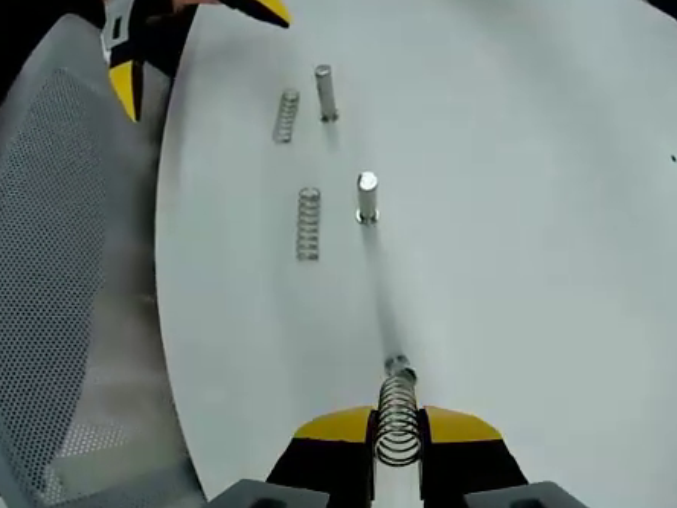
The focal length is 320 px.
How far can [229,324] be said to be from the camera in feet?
0.74

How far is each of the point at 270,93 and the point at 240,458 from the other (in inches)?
12.28

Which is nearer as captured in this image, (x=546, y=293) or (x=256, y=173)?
(x=546, y=293)

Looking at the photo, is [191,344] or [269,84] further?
[269,84]

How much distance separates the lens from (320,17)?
1.014 ft

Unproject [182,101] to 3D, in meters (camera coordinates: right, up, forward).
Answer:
(-0.173, 0.163, 0.292)

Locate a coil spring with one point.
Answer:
[397,411]

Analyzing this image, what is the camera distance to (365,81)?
0.895 ft

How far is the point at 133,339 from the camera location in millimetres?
226

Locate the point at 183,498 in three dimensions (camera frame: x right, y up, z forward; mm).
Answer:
(-134, -189, 182)

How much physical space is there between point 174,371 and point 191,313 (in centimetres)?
4.9

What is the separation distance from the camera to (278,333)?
0.22m

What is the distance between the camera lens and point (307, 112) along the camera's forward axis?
26.8 centimetres

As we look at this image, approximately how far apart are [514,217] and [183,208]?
27.3cm

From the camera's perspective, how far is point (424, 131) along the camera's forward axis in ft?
0.83

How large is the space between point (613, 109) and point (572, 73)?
0.218 feet

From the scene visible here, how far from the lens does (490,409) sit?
0.19 meters

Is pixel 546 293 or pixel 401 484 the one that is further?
pixel 546 293
